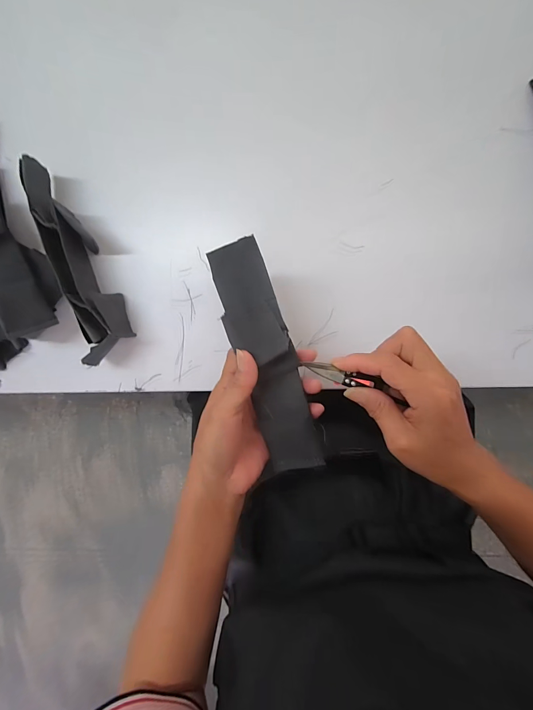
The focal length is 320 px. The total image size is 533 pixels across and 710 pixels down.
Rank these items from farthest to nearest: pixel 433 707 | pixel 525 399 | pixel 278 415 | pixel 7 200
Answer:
pixel 525 399 → pixel 7 200 → pixel 278 415 → pixel 433 707

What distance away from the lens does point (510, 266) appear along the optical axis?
0.341 meters

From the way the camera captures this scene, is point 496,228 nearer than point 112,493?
Yes

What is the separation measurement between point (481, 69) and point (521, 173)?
4.55 inches

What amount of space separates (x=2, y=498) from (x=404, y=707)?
1786 millimetres

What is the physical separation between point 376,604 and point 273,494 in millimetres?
144

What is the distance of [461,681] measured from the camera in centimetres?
17.1

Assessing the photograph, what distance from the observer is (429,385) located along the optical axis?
0.691ft

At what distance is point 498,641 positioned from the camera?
185 millimetres

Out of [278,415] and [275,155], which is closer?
[278,415]

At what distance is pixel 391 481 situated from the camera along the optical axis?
334 mm

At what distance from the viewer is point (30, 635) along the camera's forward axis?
159.4 centimetres

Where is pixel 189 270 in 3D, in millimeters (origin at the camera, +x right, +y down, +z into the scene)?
(-83, -91, 350)

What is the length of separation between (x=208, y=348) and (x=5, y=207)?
27.2 centimetres

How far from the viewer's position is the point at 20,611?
1550 millimetres

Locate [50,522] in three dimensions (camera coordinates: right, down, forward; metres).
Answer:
(-0.929, 0.720, 1.392)

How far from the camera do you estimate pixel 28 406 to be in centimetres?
130.4

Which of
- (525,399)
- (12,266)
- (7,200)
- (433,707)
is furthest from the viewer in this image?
(525,399)

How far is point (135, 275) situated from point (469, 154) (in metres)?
0.373

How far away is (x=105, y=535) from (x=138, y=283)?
1.453 meters

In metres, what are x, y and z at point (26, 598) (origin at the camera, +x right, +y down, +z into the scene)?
(-1.135, 1.154, 1.534)

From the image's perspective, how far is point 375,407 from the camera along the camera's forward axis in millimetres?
238

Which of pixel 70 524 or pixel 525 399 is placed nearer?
pixel 525 399
